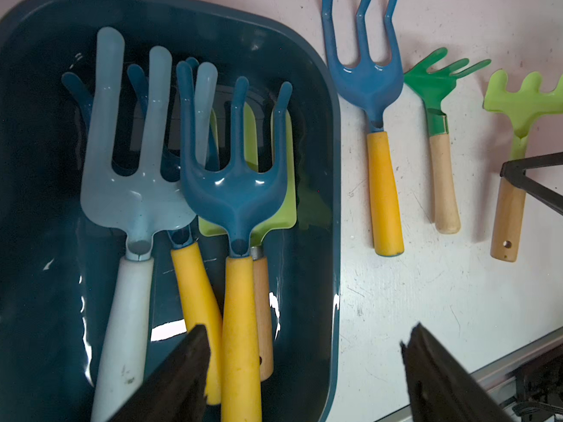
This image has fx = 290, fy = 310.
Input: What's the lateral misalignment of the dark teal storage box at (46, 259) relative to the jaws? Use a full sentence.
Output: The sideways correction needed to align the end effector with the dark teal storage box is 15.0 centimetres left.
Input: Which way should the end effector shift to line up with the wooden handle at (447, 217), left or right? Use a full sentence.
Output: Measured against the claw, the wooden handle at (447, 217) lies right.
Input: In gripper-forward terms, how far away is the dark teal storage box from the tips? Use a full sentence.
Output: Depth-wise, along the approach, the dark teal storage box lies in front of the fingers by 6.6 centimetres.
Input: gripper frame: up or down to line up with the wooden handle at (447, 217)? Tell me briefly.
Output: Move down.
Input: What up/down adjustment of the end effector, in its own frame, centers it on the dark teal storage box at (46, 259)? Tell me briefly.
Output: It's 2.6 centimetres down.
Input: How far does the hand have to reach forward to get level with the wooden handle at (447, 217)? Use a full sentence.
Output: Projected onto the approach axis, the distance from the fingertips to the wooden handle at (447, 217) comes to 16.4 centimetres.
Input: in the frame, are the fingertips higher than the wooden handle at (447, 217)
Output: No.
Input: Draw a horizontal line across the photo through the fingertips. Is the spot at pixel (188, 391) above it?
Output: No.
